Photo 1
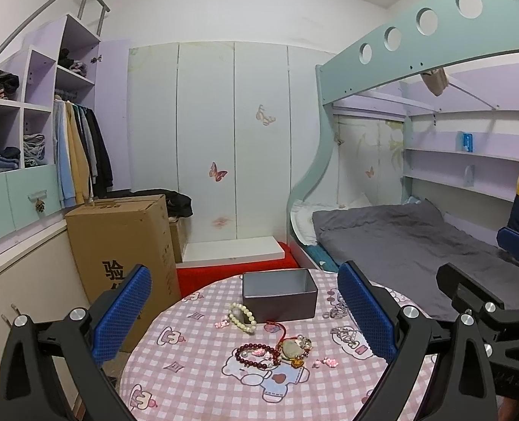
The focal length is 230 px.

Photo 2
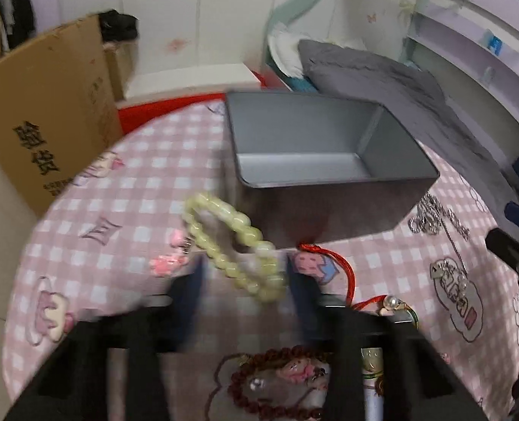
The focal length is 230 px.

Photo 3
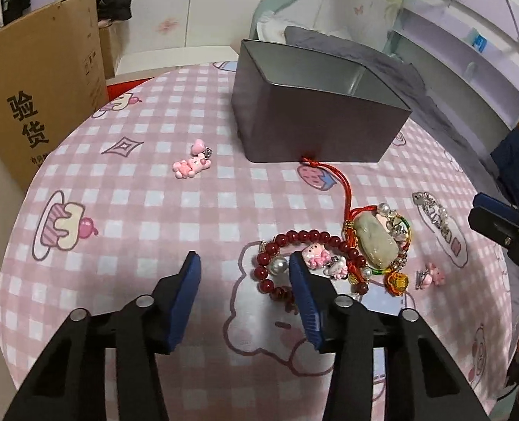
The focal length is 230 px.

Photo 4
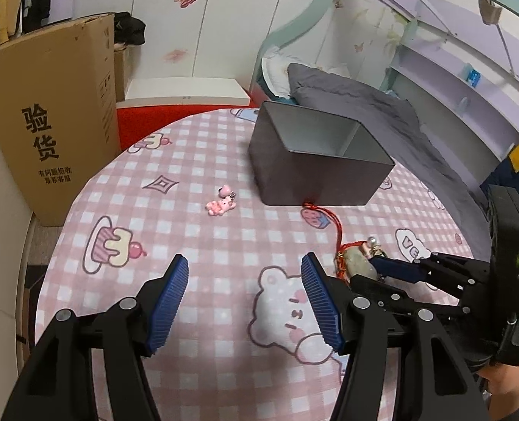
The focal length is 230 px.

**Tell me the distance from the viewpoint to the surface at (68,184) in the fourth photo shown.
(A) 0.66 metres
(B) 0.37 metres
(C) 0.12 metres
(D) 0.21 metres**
(A)

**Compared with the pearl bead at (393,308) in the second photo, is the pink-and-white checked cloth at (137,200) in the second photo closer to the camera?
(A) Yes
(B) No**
(B)

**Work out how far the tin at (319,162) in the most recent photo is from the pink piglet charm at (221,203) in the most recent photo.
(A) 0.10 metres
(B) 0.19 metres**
(A)

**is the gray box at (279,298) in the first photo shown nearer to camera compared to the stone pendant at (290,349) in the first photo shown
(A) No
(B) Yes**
(A)

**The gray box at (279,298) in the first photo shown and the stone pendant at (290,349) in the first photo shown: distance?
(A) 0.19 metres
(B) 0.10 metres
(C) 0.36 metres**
(B)

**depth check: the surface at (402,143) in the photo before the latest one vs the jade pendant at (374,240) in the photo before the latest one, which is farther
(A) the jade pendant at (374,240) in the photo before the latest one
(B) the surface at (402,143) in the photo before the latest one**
(B)

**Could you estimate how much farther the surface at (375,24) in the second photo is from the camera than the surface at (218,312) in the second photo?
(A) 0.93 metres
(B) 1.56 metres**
(A)

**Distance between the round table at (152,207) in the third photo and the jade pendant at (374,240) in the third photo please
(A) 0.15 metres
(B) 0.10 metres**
(A)

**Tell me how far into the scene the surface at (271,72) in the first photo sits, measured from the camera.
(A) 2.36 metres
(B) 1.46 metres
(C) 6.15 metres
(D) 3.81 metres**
(B)

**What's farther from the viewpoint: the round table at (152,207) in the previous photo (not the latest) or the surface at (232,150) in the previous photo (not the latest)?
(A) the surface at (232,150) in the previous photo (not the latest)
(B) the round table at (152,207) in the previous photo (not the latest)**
(A)

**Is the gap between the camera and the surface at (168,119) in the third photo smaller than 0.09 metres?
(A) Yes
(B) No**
(B)

